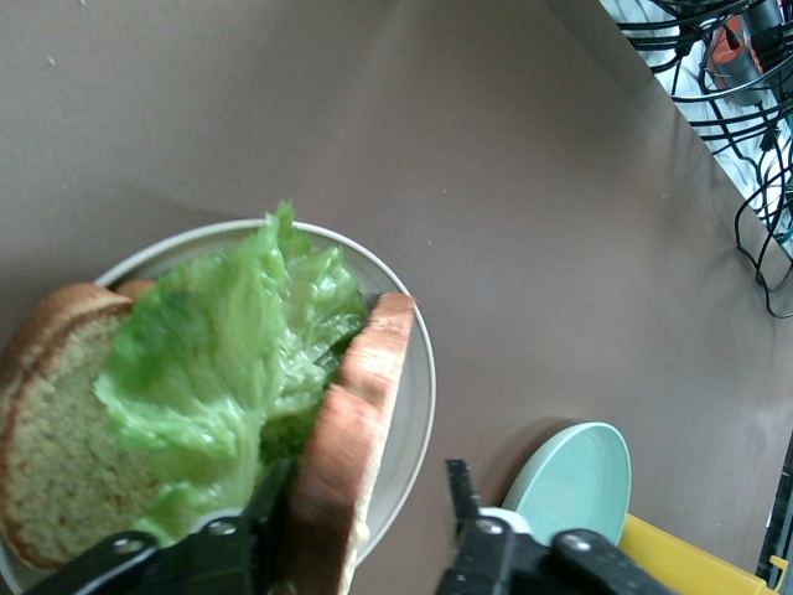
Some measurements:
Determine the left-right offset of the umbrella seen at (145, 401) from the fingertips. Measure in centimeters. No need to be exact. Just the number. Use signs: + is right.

no umbrella visible

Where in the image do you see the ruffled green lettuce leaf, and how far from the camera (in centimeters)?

(222, 358), 18 centimetres

